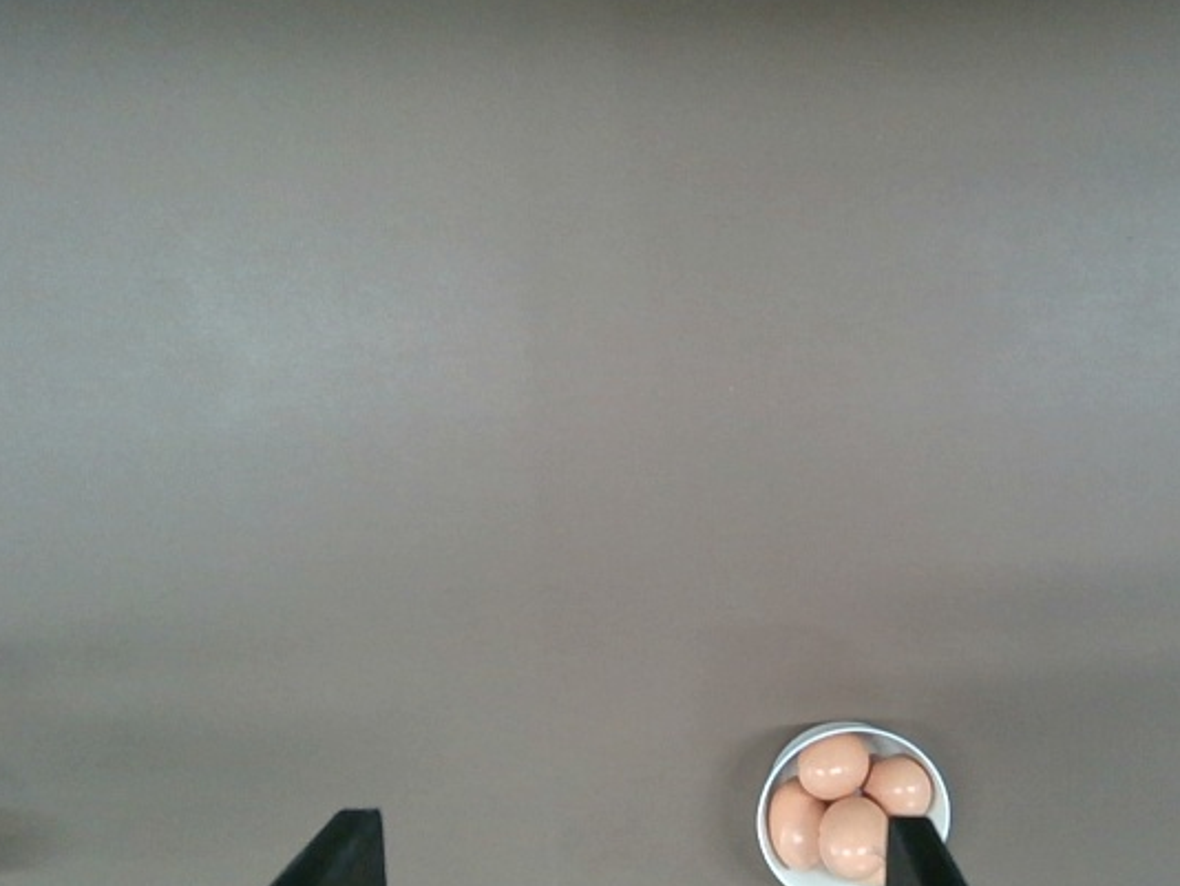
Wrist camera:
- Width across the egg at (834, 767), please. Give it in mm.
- Something like 43 mm.
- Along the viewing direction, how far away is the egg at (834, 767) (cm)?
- It's 51.3 cm away.
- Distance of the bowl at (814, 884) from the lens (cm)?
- 52.5 cm.
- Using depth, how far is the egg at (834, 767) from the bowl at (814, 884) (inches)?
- Looks like 3.1 in.
